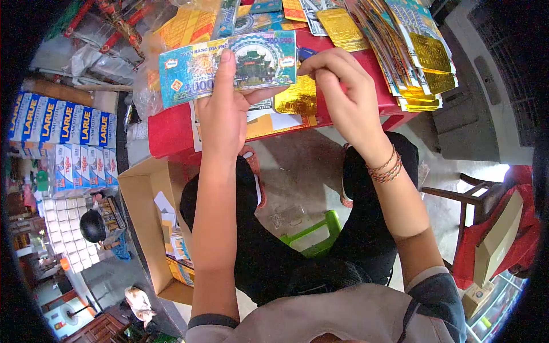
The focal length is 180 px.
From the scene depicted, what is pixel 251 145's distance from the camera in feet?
2.476

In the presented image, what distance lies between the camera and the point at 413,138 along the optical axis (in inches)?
26.25

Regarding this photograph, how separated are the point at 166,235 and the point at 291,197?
732 mm

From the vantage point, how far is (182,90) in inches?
5.64

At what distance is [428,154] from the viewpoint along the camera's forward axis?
65.9 centimetres

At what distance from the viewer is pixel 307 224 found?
755 mm

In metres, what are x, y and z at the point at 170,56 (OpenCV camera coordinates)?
(-0.109, -0.124, 0.124)

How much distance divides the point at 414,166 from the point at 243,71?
0.345 m

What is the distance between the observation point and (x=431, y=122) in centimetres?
60.6

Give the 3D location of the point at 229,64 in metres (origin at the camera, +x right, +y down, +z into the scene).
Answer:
(-0.046, -0.108, 0.141)

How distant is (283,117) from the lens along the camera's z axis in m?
0.252

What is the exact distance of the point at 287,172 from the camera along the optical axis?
2.468 ft

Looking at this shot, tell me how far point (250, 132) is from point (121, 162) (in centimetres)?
108.2

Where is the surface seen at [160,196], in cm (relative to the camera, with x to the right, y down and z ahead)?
(-66.4, 11.5, 84.6)

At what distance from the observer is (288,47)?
142 mm
